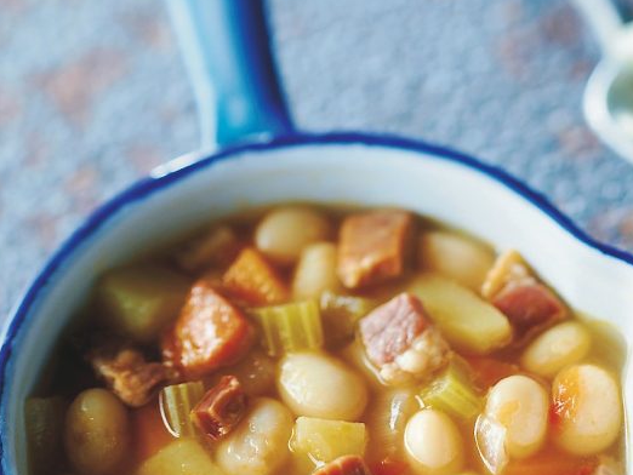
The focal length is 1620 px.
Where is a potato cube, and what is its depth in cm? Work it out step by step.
Position in the image: (461, 315)
Edge pixels: (412, 279), (506, 344)
Size in the image = √((506 − 412)² + (344 − 279)²) = 114 px
Physical size ≈ 2.2 cm
Distance = focal length × physical size / size in the image = 1620 × 2.2 / 114 = 31.3 cm
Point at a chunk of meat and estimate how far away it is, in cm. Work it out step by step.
Position in the image: (403, 341)
Edge pixels: (376, 308), (429, 375)
Size in the image = √((429 − 376)² + (375 − 308)²) = 85 px
Physical size ≈ 1.6 cm
Distance = focal length × physical size / size in the image = 1620 × 1.6 / 85 = 30.5 cm
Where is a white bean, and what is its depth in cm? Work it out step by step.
Position in the image: (321, 387)
Edge pixels: (279, 368), (365, 405)
Size in the image = √((365 − 279)² + (405 − 368)²) = 94 px
Physical size ≈ 1.7 cm
Distance = focal length × physical size / size in the image = 1620 × 1.7 / 94 = 29.3 cm
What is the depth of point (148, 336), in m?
0.312
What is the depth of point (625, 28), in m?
0.406
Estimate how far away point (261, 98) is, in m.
0.336
